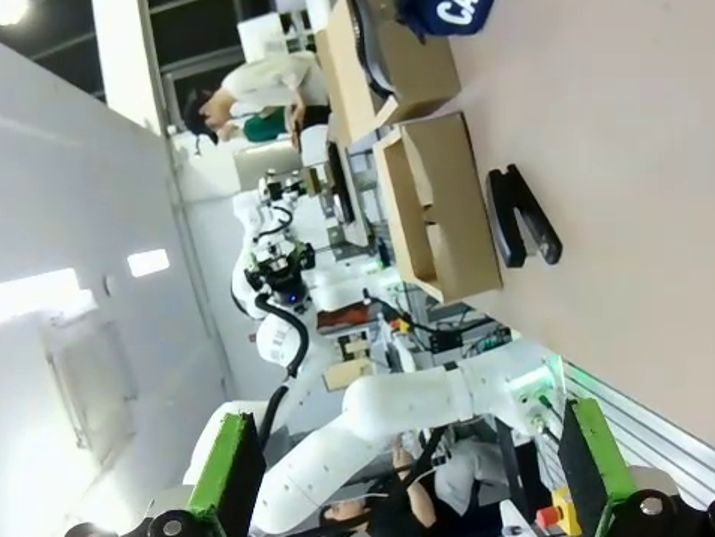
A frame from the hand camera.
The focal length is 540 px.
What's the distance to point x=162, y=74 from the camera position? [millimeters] The depth is 5694 millimeters.
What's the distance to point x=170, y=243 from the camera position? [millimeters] The depth is 5259 millimeters.
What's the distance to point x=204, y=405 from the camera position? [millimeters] The depth is 4902 millimeters.
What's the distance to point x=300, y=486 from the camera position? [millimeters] The depth is 895 millimeters.
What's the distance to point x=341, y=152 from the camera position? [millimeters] The depth is 2353 millimeters.
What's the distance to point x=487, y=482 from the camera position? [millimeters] The depth is 2754 millimeters.
